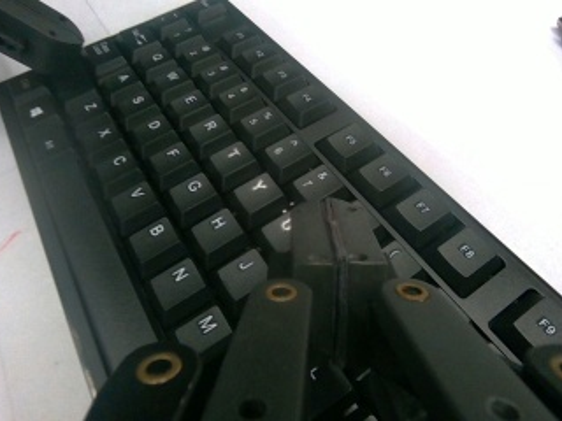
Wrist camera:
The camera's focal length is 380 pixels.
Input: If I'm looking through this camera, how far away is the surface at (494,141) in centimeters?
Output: 16.7 cm
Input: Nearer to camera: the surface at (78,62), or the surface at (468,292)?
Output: the surface at (468,292)
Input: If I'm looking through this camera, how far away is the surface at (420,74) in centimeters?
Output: 19.2 cm
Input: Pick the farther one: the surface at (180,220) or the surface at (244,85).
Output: the surface at (244,85)
